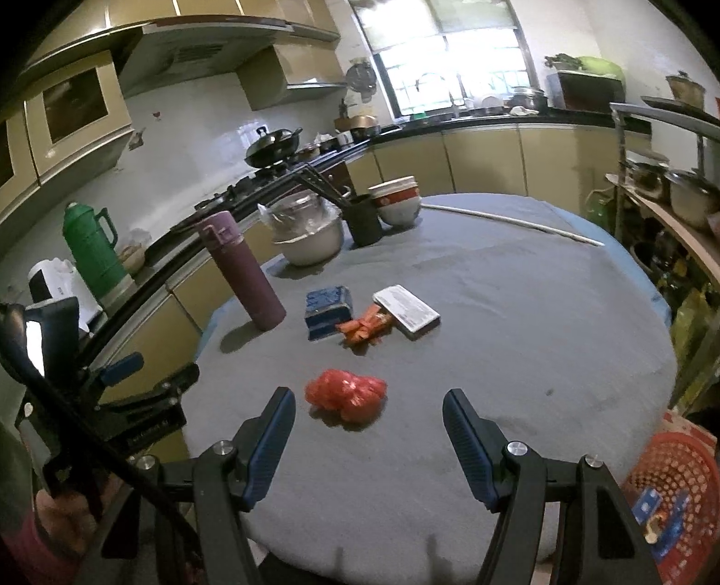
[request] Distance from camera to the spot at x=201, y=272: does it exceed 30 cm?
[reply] yep
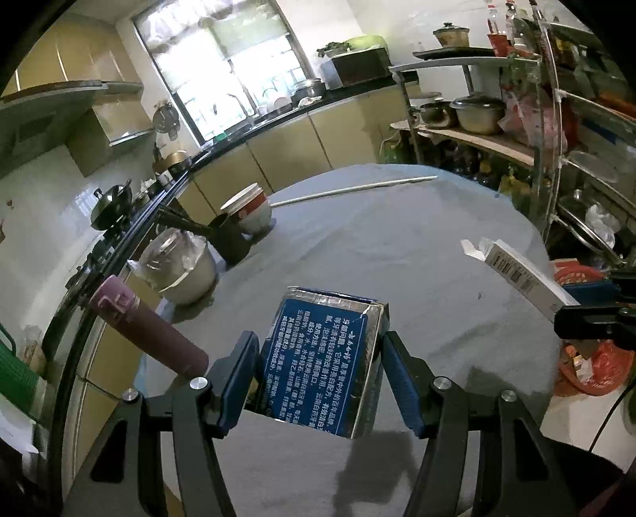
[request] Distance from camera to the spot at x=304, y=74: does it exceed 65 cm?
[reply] yep
